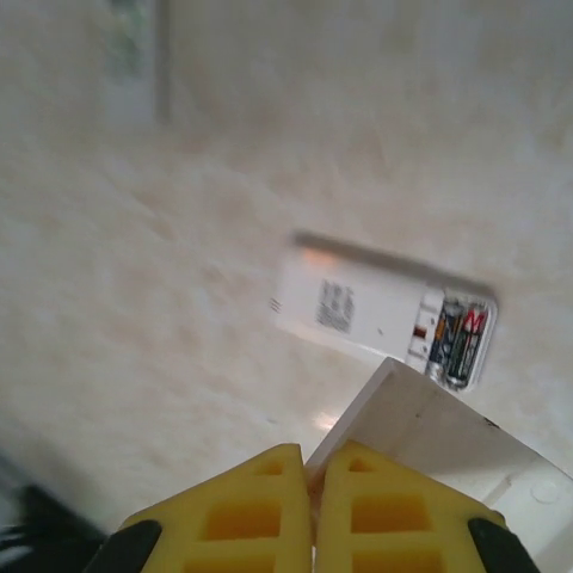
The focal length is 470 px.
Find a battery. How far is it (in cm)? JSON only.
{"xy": [466, 345], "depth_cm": 24.1}
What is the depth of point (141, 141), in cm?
36.7
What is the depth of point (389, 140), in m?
0.266
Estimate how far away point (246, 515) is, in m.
0.071
